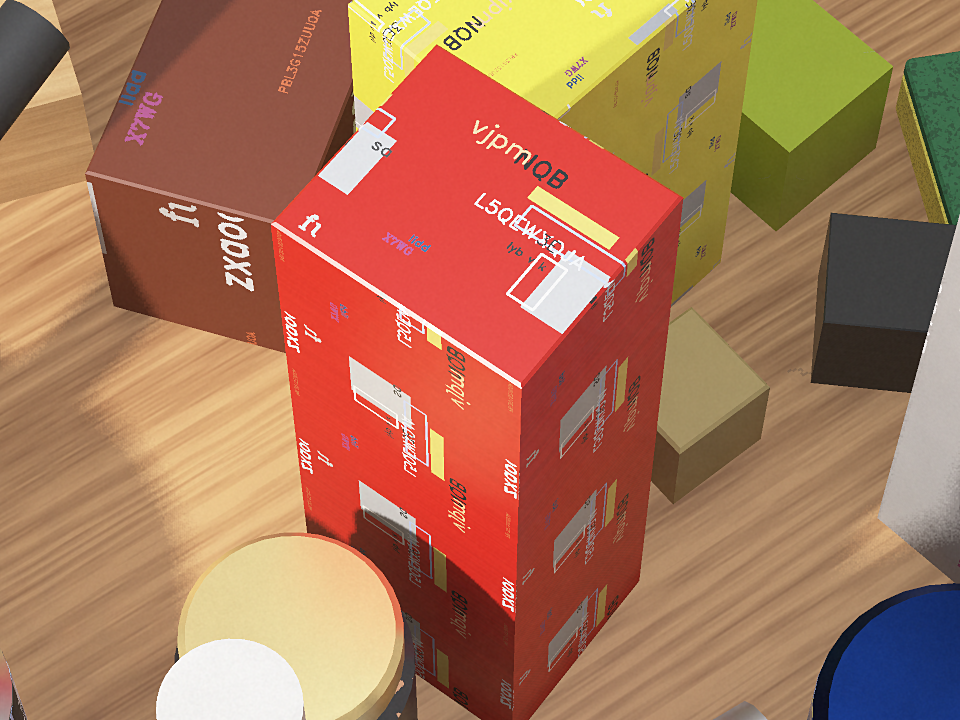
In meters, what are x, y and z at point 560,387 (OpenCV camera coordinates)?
(0.019, 0.006, 0.682)

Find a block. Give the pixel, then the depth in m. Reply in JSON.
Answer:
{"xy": [703, 407], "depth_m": 0.855}

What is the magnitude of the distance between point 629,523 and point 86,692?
6.55 inches

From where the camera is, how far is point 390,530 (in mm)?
777

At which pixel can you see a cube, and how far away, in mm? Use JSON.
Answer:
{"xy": [876, 300], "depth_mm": 869}

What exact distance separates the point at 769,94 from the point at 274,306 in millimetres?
163

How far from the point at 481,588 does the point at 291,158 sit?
15.2cm

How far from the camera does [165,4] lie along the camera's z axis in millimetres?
872

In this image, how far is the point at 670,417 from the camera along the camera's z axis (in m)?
0.854

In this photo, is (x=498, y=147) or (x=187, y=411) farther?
(x=187, y=411)

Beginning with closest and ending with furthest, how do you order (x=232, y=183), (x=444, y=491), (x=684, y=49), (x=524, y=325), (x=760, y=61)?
(x=524, y=325) → (x=444, y=491) → (x=684, y=49) → (x=232, y=183) → (x=760, y=61)

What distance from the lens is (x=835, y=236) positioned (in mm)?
879

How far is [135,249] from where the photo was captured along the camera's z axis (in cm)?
87.4

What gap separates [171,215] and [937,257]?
22.7 centimetres

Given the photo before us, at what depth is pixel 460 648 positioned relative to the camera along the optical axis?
811mm

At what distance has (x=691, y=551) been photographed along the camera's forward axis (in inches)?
34.31

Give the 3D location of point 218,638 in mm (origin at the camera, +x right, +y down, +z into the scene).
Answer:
(-65, 70, 738)

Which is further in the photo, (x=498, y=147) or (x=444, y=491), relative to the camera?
(x=444, y=491)

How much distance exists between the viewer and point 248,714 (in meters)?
0.599
